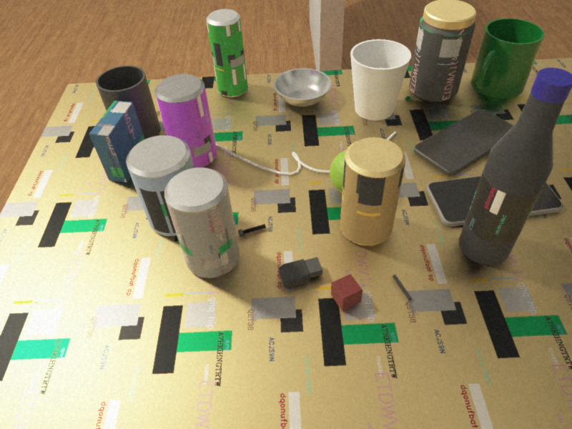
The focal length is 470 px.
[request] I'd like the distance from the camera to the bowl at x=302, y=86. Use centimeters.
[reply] 81.9 centimeters
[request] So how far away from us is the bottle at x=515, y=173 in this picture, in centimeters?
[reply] 45.5 centimeters
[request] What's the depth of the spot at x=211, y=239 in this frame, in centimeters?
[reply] 50.5 centimeters
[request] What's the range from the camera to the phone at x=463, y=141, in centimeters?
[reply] 69.7 centimeters
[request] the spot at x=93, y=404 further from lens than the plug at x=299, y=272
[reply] no
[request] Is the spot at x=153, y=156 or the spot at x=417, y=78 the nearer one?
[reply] the spot at x=153, y=156
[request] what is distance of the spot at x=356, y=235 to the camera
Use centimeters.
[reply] 57.0 centimeters
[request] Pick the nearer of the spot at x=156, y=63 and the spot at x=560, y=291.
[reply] the spot at x=560, y=291
